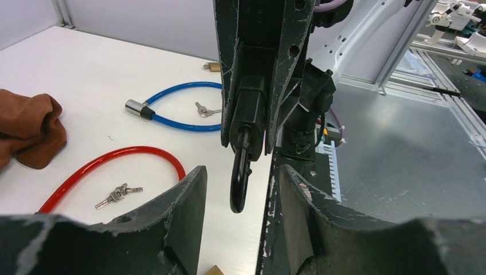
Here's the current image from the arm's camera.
jaw tips to the brown cloth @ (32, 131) forward along the approach axis = 7.0 in.
sideways move to the brown cloth = 13.2 in to the left.
